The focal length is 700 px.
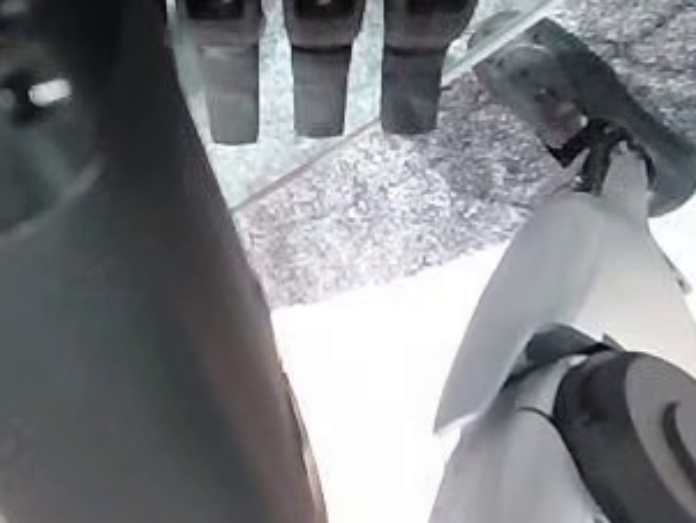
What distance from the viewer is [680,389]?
304mm

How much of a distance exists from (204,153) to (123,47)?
0.017 m

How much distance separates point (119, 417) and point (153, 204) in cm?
2.3

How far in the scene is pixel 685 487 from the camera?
27.2cm

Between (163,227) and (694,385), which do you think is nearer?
(163,227)

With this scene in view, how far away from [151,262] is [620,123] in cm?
68.8

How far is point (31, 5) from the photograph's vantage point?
0.180 ft

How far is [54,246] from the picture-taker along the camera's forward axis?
0.062 m

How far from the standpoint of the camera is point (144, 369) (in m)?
0.072

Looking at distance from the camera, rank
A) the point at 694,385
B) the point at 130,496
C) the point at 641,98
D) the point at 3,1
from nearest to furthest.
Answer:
the point at 3,1 → the point at 130,496 → the point at 694,385 → the point at 641,98

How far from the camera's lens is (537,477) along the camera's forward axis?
269mm

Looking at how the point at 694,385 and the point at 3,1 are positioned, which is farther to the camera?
the point at 694,385

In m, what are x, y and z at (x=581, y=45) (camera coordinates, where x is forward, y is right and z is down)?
(0.683, 0.219, -0.209)

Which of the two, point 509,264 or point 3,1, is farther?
point 509,264

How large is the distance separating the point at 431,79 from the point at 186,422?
0.087m

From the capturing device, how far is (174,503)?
8.2 cm

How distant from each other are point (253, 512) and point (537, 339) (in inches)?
10.21

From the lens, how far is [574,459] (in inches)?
11.01

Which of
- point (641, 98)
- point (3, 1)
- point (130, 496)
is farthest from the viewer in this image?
point (641, 98)

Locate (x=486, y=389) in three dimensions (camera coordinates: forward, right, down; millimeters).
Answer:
(314, 56, 53)

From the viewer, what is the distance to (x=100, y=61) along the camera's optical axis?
0.198 feet

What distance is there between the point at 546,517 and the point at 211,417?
0.208 m

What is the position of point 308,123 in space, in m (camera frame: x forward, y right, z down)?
(0.153, -0.009, -0.031)
